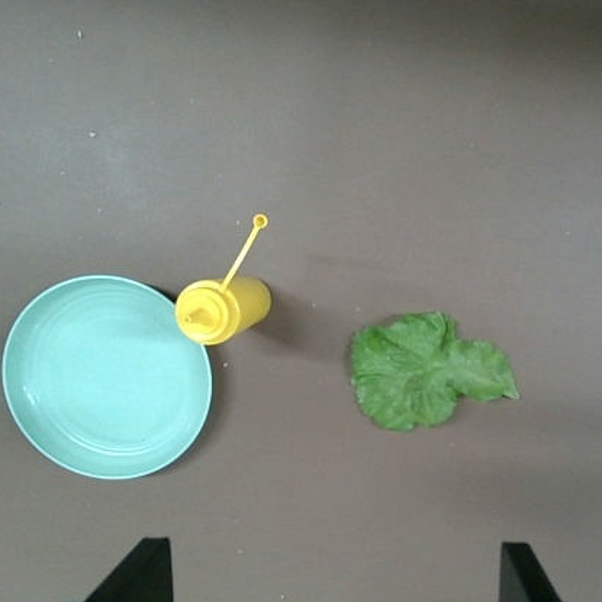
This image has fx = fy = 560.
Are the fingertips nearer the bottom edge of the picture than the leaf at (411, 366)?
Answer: Yes.
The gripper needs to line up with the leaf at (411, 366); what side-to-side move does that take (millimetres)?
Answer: 47 millimeters to the right, approximately.
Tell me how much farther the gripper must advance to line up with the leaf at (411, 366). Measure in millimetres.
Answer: Looks like 389 millimeters.
